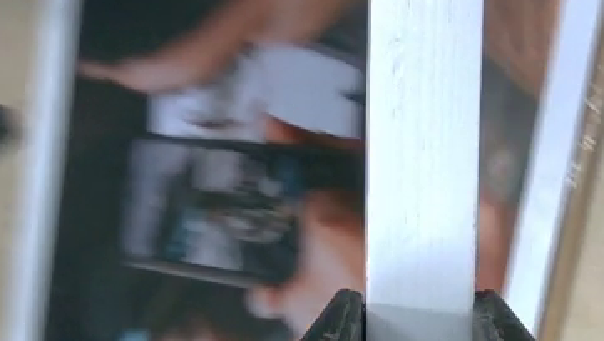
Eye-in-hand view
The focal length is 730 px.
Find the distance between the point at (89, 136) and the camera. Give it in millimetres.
419 millimeters

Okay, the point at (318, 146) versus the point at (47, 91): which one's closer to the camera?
the point at (318, 146)

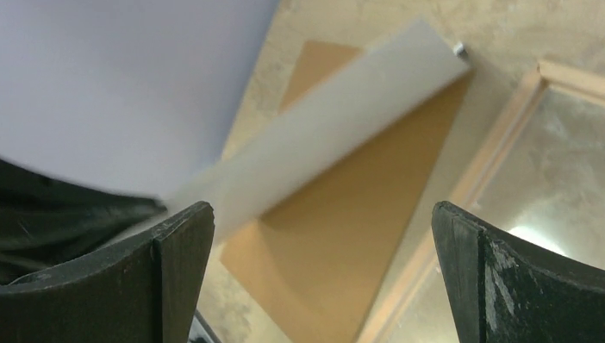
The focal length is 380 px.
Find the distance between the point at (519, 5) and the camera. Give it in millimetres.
378 millimeters

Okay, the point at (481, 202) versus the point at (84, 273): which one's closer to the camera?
the point at (84, 273)

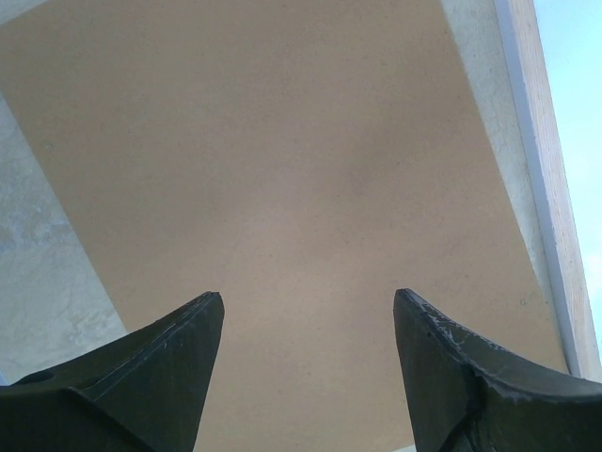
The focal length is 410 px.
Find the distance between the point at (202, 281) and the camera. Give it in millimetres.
313 millimeters

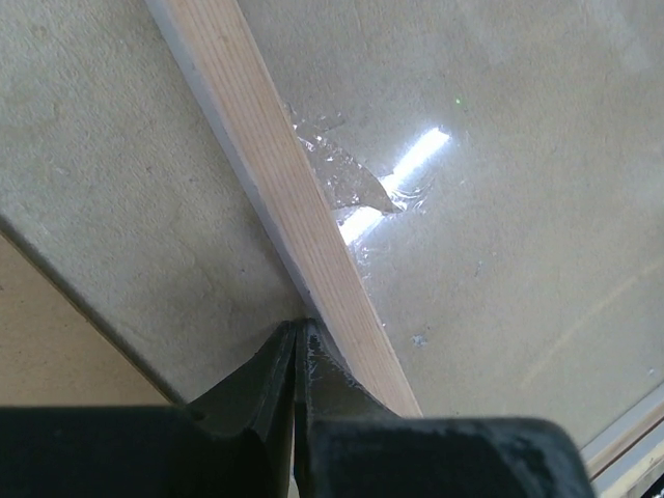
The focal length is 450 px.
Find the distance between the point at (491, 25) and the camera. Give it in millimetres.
149 millimeters

